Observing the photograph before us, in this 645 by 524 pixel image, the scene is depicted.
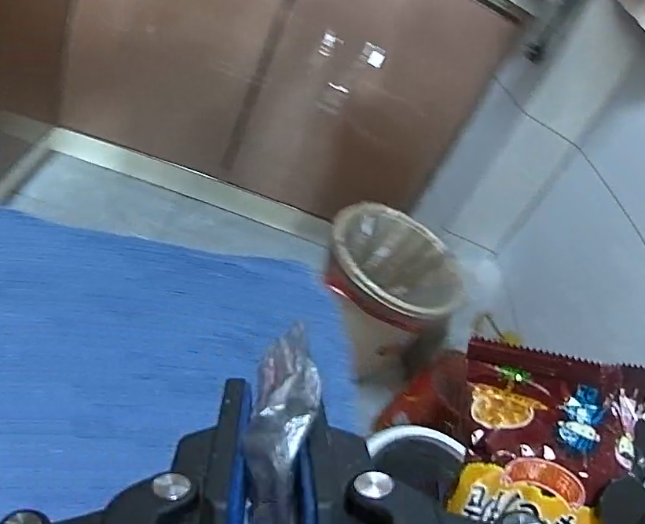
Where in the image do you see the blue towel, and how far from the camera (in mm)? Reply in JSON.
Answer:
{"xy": [5, 318], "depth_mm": 289}

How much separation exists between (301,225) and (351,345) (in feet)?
1.377

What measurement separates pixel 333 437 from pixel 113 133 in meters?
1.138

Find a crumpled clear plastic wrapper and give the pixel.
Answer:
(284, 380)

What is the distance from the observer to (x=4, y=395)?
253 mm

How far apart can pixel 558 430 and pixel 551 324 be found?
0.682m

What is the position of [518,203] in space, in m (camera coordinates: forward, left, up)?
(0.924, -0.402, 0.118)

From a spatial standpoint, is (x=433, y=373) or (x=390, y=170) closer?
(x=433, y=373)

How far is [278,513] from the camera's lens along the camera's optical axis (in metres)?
0.090

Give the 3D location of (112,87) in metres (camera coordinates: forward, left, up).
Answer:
(0.976, 0.472, 0.403)

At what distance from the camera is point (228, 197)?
117.1 cm

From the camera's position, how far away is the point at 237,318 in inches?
14.99

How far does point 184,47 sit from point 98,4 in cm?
21.9

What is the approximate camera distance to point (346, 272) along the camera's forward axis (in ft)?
2.680

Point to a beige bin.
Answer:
(390,278)

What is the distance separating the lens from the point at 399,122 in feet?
3.353

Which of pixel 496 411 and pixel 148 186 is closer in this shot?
pixel 496 411

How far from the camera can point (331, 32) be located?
2.925 ft

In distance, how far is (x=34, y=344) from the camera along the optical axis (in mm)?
288

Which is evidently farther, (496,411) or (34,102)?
(34,102)
